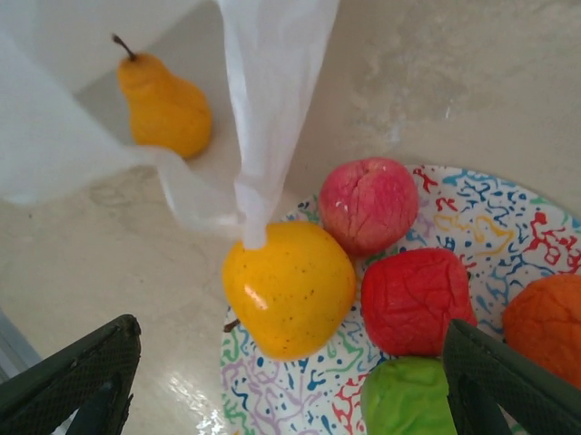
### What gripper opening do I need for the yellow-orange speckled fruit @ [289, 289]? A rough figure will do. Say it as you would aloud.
Seven centimetres.

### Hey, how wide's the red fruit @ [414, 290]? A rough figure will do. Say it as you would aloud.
Six centimetres.

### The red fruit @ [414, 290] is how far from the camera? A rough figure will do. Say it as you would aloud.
Eighteen centimetres.

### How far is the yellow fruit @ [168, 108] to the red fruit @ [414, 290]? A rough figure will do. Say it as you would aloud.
Twenty-one centimetres.

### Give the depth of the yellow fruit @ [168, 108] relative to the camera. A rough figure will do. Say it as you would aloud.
Twenty-seven centimetres.

